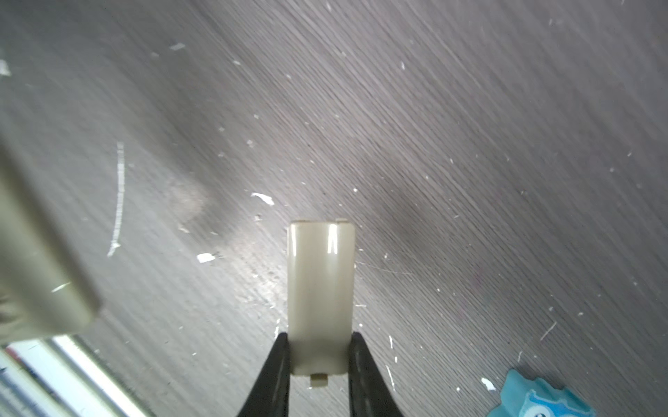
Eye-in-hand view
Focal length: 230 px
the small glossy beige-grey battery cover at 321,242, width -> 0.023 m
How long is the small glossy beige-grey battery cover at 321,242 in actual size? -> 0.057 m
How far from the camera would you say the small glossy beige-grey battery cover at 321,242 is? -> 0.080 m
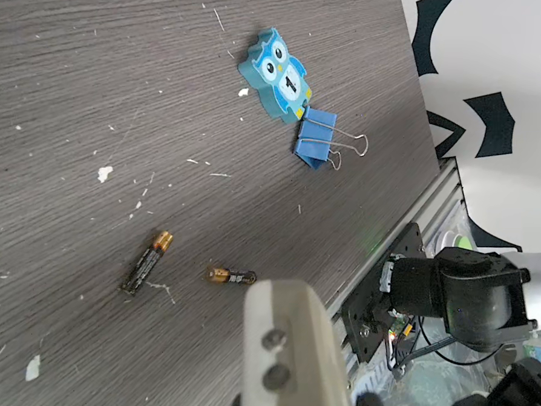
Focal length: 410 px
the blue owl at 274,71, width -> 0.071 m
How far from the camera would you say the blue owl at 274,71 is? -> 0.352 m
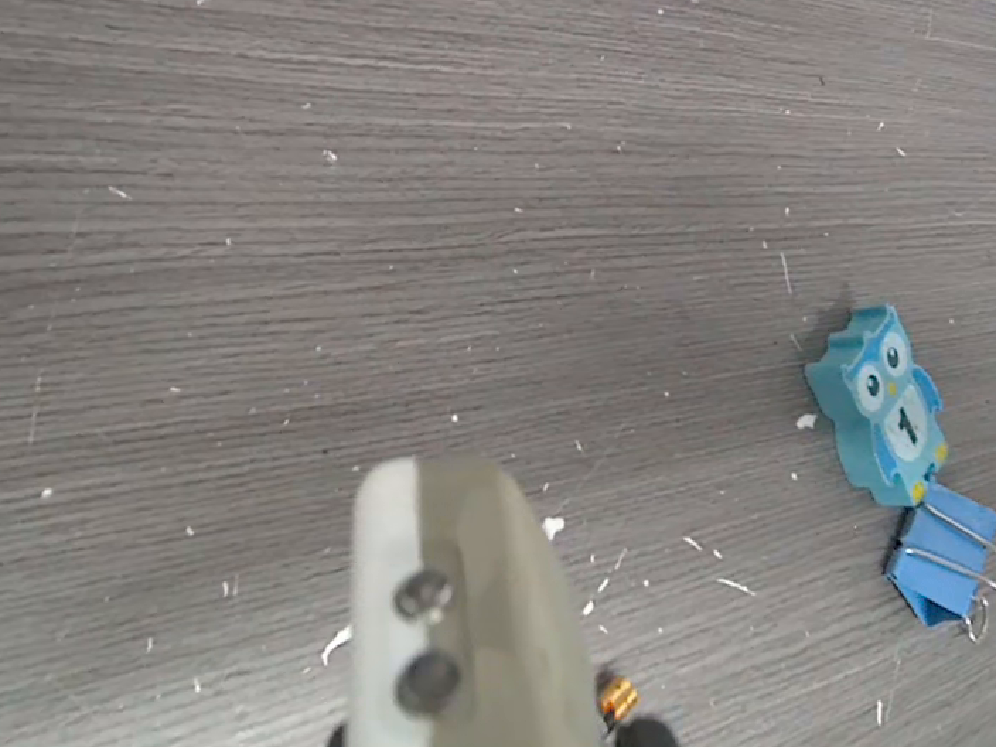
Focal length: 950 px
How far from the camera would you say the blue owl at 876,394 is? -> 0.388 m
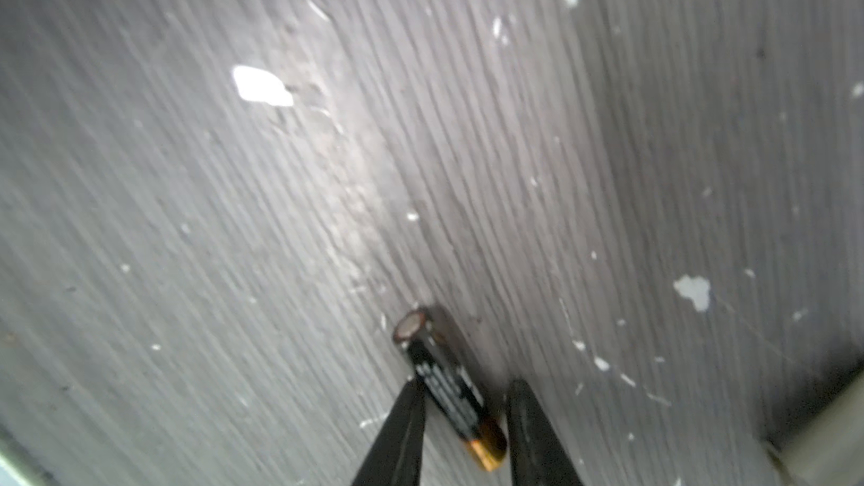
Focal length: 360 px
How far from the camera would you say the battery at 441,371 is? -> 0.086 m
